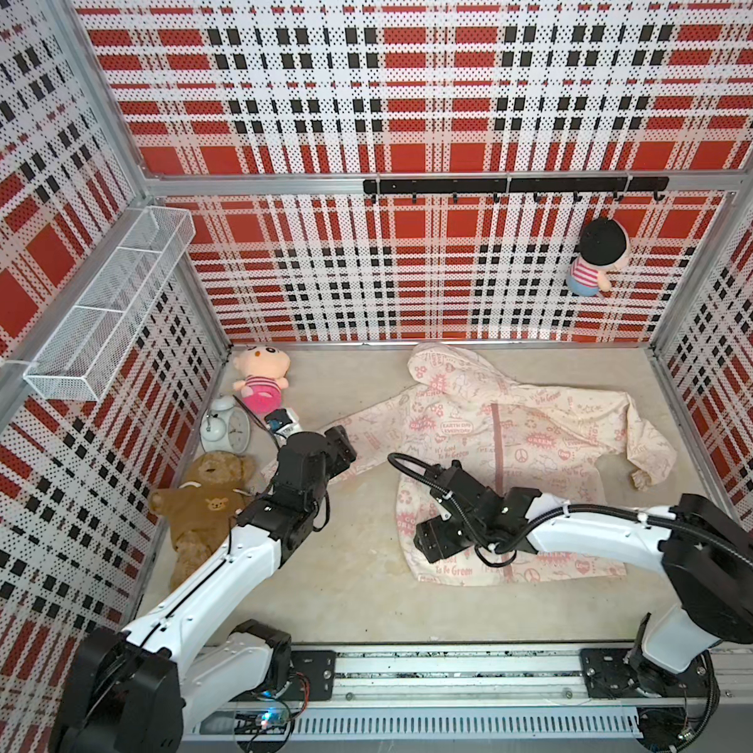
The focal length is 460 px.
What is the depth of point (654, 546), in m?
0.470
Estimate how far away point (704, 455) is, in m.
1.075
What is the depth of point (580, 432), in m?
1.016
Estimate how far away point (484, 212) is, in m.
0.996
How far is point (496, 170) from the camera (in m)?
0.915
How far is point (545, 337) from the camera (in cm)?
127.2
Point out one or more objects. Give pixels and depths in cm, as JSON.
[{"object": "black-haired hanging doll", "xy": [605, 240], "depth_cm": 93.9}, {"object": "black hook rail", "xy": [619, 186], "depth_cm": 89.9}]
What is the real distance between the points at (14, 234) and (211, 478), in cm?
48.6
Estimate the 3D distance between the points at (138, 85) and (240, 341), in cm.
61.7
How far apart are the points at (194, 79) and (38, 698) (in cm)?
100.1
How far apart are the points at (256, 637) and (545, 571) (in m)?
0.504
